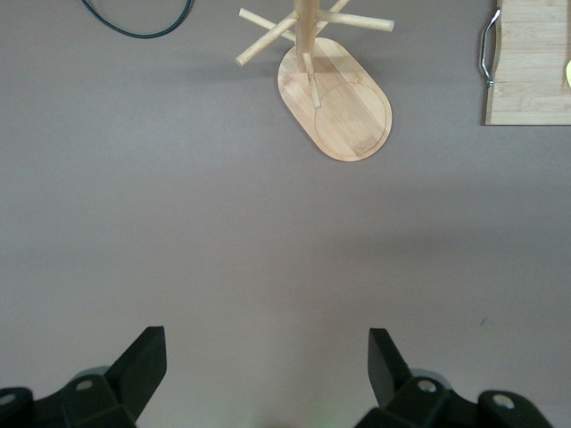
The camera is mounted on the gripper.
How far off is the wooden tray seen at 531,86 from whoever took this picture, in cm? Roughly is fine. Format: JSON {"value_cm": 55}
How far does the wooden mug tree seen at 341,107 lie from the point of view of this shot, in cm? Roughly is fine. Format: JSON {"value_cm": 57}
